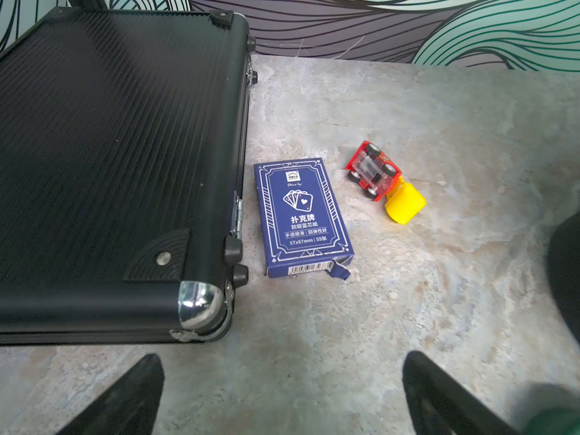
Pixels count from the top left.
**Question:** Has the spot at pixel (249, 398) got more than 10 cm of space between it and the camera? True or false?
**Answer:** true

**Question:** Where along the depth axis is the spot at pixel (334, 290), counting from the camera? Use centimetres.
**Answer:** 17.2 cm

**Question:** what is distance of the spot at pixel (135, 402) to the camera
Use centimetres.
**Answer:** 7.3 cm

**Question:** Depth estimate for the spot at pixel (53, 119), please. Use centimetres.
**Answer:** 15.6 cm

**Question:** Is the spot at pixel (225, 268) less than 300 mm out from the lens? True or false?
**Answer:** true

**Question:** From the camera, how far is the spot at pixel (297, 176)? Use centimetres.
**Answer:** 20.0 cm

